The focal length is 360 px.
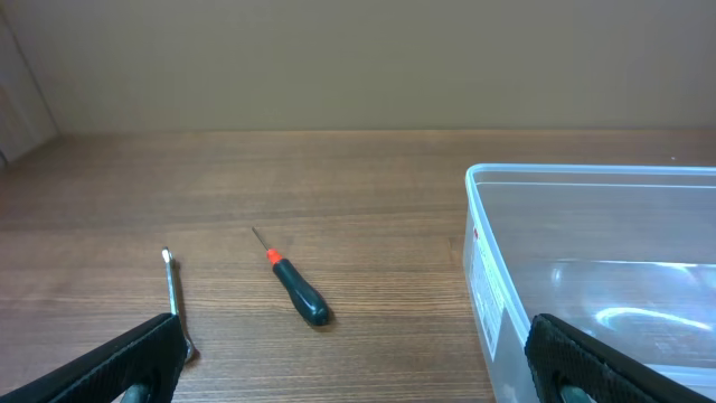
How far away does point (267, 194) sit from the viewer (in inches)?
17.99

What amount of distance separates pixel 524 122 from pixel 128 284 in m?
0.604

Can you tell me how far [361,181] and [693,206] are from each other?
33.0 centimetres

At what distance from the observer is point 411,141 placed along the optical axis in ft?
1.884

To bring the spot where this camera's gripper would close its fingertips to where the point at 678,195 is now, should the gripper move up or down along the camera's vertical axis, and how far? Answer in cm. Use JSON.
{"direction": "up", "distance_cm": 4.0}

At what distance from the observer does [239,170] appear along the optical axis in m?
0.508

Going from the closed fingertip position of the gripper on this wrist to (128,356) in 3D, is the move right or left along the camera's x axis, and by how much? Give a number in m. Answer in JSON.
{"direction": "left", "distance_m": 0.046}

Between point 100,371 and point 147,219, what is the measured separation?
1.317 ft

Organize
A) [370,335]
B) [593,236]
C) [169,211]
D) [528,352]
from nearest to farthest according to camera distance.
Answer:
[528,352] < [370,335] < [593,236] < [169,211]

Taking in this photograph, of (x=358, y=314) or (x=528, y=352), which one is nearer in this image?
(x=528, y=352)

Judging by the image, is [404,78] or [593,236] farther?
[404,78]

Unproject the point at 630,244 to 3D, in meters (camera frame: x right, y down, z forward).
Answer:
(0.251, 0.039, 0.332)

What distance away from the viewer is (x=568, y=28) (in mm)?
528

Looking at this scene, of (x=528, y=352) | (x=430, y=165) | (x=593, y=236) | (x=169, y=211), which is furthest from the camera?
(x=430, y=165)

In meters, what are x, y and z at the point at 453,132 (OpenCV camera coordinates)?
(0.157, -0.115, 0.600)

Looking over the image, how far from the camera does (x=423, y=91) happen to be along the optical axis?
58.5 centimetres

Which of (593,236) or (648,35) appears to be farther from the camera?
(648,35)

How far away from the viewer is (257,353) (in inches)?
10.73

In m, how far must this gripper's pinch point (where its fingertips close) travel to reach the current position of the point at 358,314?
0.215

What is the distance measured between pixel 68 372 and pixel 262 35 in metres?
0.563

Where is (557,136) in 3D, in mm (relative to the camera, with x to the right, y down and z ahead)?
(323, -108, 585)

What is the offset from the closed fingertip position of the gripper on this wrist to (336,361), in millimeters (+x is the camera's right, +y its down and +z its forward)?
(-16, 83, 171)

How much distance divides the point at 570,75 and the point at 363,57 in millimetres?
327

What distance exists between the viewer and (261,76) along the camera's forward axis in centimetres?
57.7

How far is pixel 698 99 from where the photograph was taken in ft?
1.910

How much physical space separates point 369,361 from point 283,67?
18.22 inches

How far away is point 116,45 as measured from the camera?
1.816 feet
